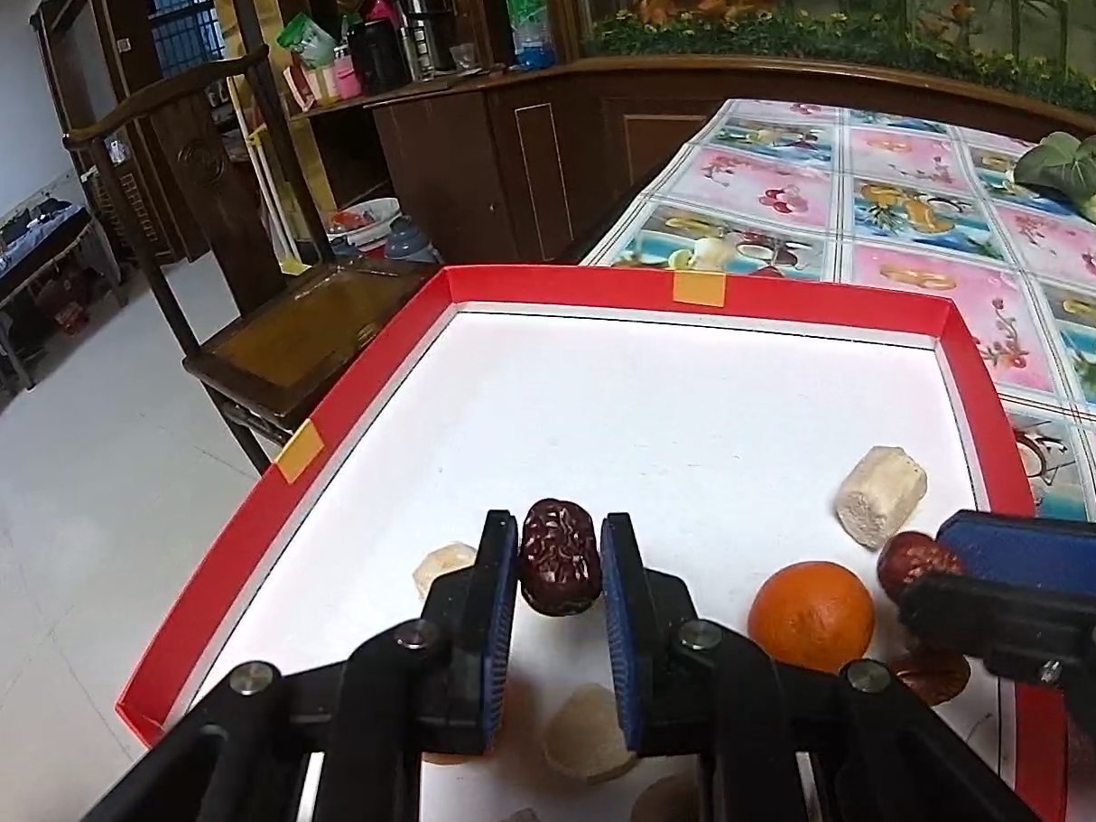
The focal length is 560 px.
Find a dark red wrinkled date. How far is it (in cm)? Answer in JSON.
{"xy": [561, 577], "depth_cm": 10.9}
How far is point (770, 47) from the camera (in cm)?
112.6
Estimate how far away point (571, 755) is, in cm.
11.2
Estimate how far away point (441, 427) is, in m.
0.23
